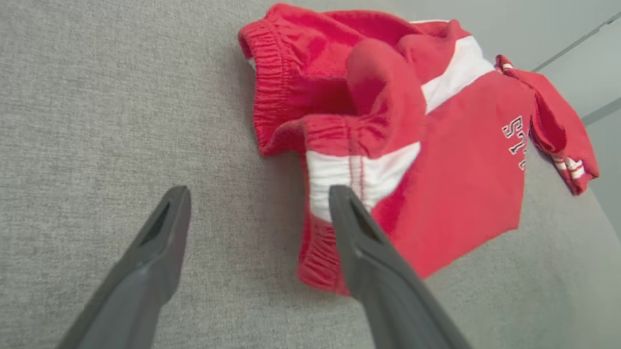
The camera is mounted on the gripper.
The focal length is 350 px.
Can you tell how far the surface at column 369, row 107 is from the camera in cm? Number only.
Answer: 16.1
Give me the depth of the surface at column 125, row 229. Use cm. Number only.
Answer: 13.7
Compute the norm of the vector from the surface at column 136, row 17 to the surface at column 369, row 107. Use cm. Number only.
Answer: 13.9
Find the distance between the surface at column 136, row 6 and the camera. Use cm. Number only.
Answer: 19.1
